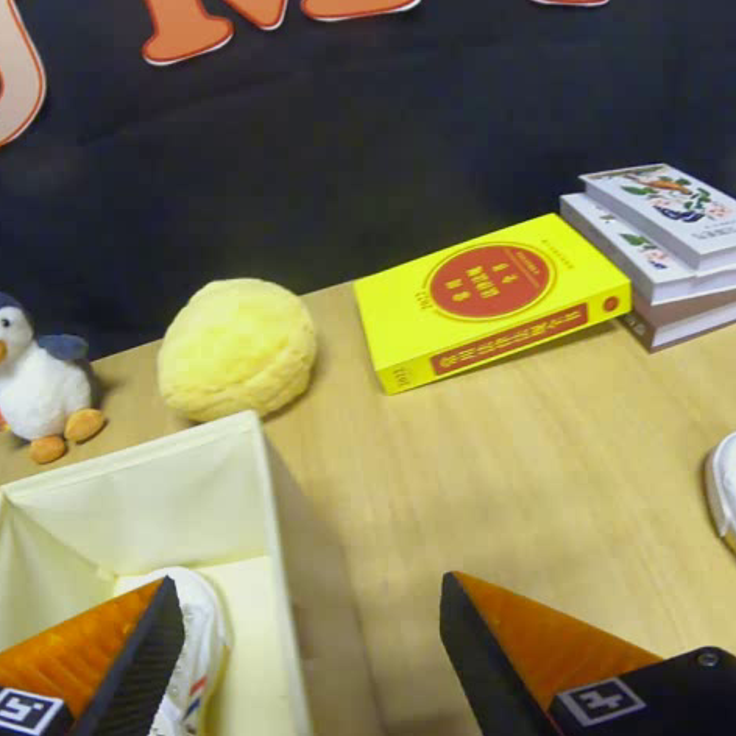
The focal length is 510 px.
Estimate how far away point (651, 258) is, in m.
0.429
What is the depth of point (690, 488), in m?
0.303
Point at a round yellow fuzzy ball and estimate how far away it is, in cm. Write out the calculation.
Pixel: (237, 346)
Edges: (156, 356), (317, 341)
Size in the image = sqrt((317 - 156)^2 + (356 - 341)^2) = 162 px
Physical size ≈ 15.8 cm
Distance = focal length * physical size / size in the image = 510 * 15.8 / 162 = 49.7 cm
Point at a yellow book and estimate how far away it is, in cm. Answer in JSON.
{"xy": [488, 300], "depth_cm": 47.2}
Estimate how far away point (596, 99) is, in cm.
53.3
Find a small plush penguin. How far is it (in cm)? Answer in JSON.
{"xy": [24, 375], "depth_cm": 53.3}
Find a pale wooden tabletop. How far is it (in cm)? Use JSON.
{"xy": [585, 468], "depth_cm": 35.8}
